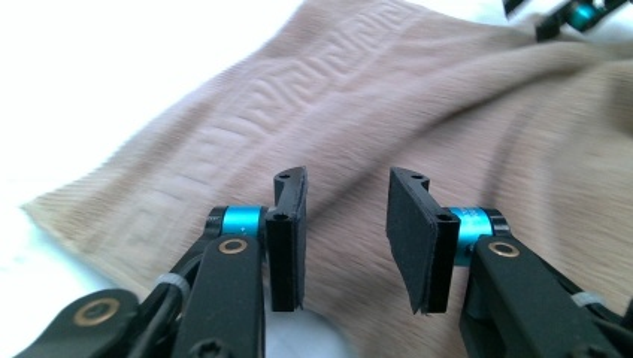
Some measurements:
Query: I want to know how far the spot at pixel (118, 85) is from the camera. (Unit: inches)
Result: Approximately 9.1 in
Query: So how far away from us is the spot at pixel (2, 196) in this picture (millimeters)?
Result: Approximately 178 mm
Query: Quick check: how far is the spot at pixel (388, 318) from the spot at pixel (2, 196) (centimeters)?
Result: Approximately 21.4 cm
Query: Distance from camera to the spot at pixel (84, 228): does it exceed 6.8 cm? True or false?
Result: True
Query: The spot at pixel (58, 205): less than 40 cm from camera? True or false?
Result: True
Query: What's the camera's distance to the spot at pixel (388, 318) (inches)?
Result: Approximately 5.5 in
